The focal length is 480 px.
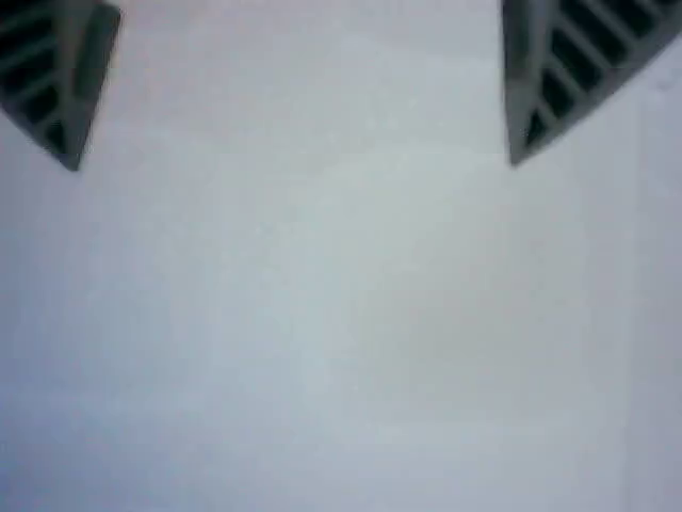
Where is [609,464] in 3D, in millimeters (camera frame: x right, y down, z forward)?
(103, 80, 186)

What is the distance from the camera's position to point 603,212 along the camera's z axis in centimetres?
19.1

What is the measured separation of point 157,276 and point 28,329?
0.06 meters

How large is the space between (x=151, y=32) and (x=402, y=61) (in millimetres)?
105

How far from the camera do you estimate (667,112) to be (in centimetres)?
19.2

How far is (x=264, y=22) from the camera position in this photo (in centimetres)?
20.2

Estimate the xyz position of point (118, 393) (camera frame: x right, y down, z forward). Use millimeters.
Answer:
(-89, 55, 195)

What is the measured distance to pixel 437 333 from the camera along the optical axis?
191 mm

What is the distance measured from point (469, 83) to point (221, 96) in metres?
0.10

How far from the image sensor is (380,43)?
0.654ft

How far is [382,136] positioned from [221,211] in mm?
73

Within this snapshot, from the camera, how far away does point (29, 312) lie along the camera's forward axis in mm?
197

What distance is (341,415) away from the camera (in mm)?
191

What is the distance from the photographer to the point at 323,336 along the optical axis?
0.19 meters
